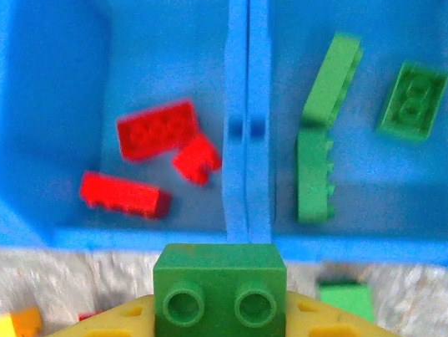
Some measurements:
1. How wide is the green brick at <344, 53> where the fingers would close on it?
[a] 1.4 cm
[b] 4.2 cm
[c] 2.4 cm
c
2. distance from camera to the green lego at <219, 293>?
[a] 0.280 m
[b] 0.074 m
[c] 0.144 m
b
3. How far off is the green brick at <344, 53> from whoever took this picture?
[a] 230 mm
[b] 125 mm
a
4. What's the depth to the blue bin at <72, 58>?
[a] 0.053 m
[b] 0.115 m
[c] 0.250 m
c
